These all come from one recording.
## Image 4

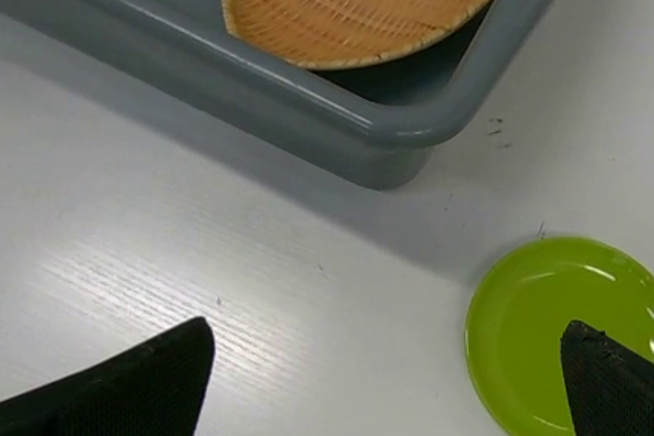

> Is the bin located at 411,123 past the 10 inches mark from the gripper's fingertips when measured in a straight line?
No
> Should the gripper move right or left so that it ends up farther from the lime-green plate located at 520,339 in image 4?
Left
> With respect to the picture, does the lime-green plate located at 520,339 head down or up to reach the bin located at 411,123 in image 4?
Up
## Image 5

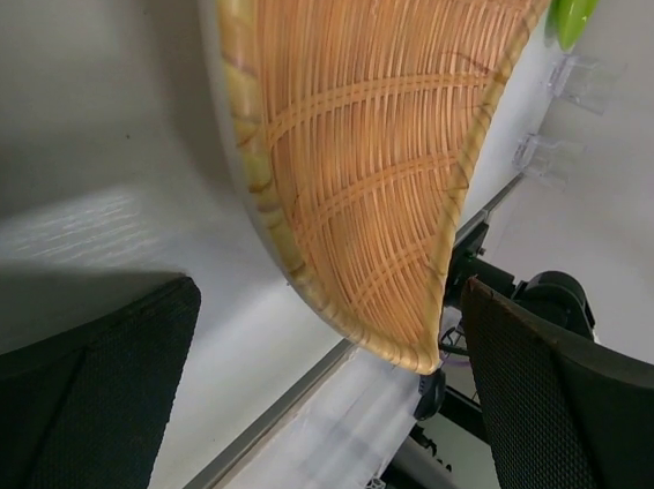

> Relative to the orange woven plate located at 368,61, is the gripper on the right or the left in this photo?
Left
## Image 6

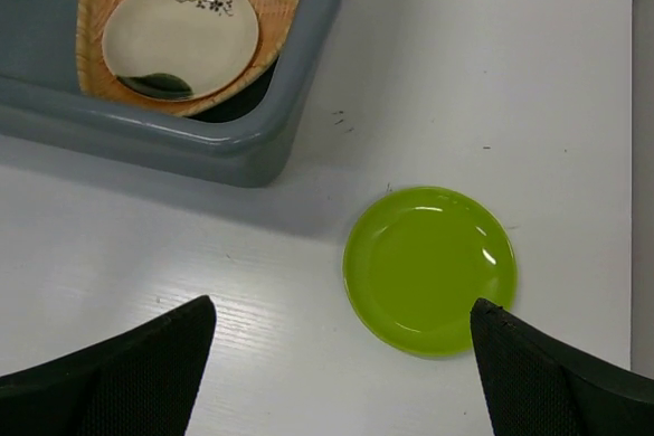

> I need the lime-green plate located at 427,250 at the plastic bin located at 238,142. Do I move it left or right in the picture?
Left
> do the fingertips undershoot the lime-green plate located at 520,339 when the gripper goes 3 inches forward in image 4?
Yes
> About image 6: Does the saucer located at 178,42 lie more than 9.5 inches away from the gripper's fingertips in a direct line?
Yes
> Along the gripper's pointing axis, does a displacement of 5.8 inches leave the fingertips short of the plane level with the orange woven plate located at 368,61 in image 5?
No
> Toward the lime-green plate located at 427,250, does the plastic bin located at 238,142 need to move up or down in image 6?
Down
